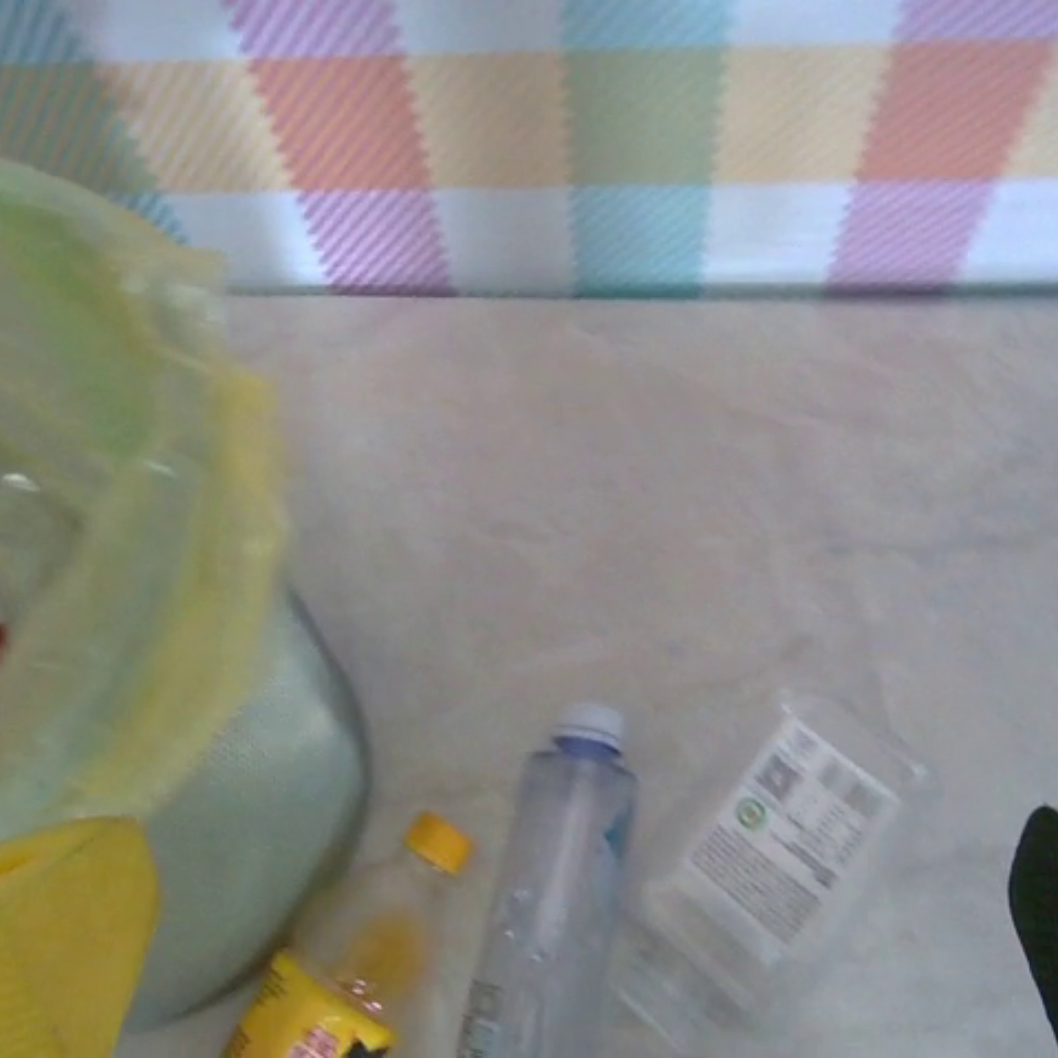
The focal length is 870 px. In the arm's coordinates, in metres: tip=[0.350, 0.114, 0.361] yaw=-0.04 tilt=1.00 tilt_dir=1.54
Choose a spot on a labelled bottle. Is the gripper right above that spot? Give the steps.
Labelled bottle: at (538, 986)
Spot straight below the gripper: (592, 1004)
Error right in the picture ≈ -0.021 m
Error up in the picture ≈ 0.005 m
Picture right, in the arm's axes = (cos(yaw), sin(yaw)) = (cos(-0.04), sin(-0.04)) = (0.999, -0.040)
Picture up, in the arm's axes = (-sin(yaw), cos(yaw)) = (0.040, 0.999)
Move = error right × picture right + error up × picture up = -0.021 × (0.999, -0.040) + 0.005 × (0.040, 0.999) = (-0.021, 0.006) m
Target = tip + move = (0.350, 0.114) + (-0.021, 0.006) = (0.329, 0.120) m
Length of the move = √((-0.021)² + 0.006²) = 0.022 m
Lined up (within 0.02 m)? 0.022 ≥ 0.02, so no
